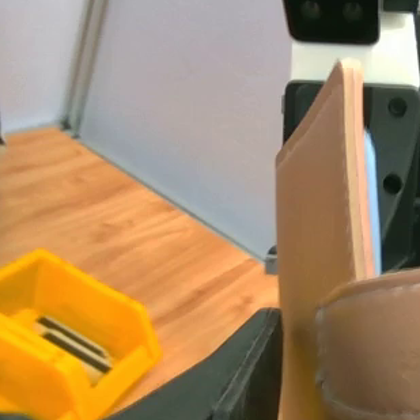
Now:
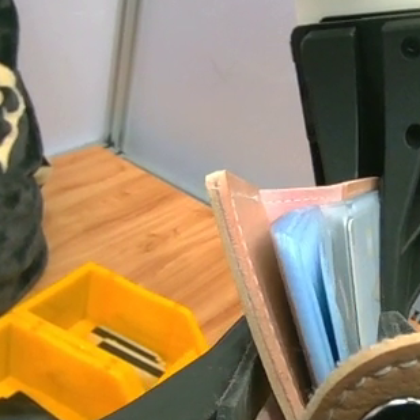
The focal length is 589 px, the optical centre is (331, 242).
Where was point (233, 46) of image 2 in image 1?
[205, 40]
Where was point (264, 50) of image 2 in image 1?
[238, 48]
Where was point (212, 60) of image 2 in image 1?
[182, 52]
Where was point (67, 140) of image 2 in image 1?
[20, 119]
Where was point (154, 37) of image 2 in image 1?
[123, 22]
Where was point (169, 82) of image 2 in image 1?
[135, 69]
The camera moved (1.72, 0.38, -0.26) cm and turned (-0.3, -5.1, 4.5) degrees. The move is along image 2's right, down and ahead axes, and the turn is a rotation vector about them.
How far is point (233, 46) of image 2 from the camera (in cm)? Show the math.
Same point in image 1: (205, 40)
Lens distortion: small
Corrected for the turn = (205, 40) rotated by (0.3, 5.1, -4.5) degrees = (243, 48)
Disparity in x = 243 - 233 = 10 px
Pixels from centre = 243 - 331 = -88 px
Depth = (focal length * move right - pixels from centre * move ahead) / disparity = (589 * 1.72 - (-88) * (-0.26)) / 10 = (1013.08 - 22.88) / 10 = 990.2 / 10 = 99.0 cm
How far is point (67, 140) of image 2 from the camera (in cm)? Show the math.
Same point in image 1: (20, 119)
Lens distortion: small
Corrected for the turn = (20, 119) rotated by (0.3, 5.1, -4.5) degrees = (76, 143)
Disparity in x = 76 - 67 = 9 px, too small to triangulate
Estimated depth: about 105.4 cm
